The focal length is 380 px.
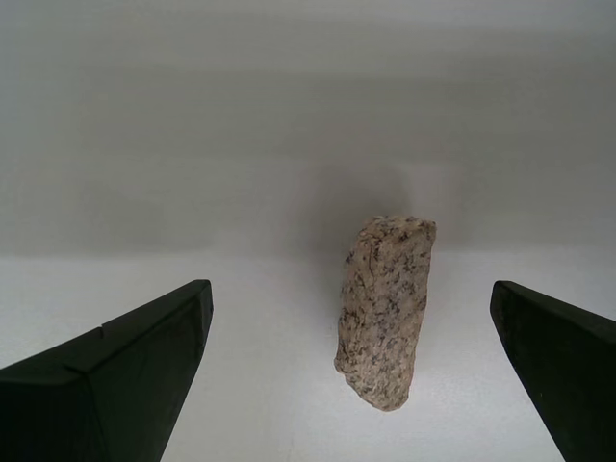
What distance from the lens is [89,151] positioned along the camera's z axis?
13.5 cm

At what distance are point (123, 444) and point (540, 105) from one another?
0.523 ft

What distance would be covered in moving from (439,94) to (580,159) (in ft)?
0.191

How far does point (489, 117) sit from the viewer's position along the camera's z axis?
13.7 centimetres

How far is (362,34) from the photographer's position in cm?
13.3

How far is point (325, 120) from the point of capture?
136 millimetres

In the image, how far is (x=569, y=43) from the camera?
5.30 inches

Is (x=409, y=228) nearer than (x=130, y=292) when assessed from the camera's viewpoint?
Yes

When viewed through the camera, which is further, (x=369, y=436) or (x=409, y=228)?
(x=369, y=436)

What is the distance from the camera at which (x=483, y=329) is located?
0.479 feet

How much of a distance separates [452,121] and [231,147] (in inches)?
3.17

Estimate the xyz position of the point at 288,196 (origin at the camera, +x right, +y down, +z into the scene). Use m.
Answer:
(-0.010, -0.013, 0.139)

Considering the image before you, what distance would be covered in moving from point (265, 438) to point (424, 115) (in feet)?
0.455

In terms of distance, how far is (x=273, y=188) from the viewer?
0.138 m

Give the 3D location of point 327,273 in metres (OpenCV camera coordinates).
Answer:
(0.004, 0.015, 0.142)

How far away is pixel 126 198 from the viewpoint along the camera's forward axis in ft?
0.451

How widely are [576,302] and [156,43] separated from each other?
0.600ft

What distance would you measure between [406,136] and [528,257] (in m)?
0.066

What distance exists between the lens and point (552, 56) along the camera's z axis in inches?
5.31

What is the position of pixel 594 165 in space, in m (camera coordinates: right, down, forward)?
(0.103, -0.025, 0.139)
